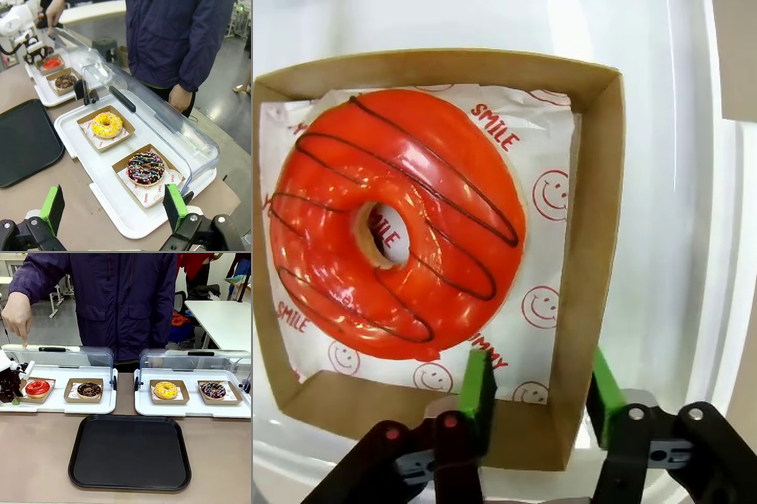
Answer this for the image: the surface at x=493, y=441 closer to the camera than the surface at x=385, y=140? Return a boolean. false
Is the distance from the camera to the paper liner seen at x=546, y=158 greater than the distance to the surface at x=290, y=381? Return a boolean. false
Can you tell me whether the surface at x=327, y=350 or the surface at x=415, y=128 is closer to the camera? surface at x=415, y=128
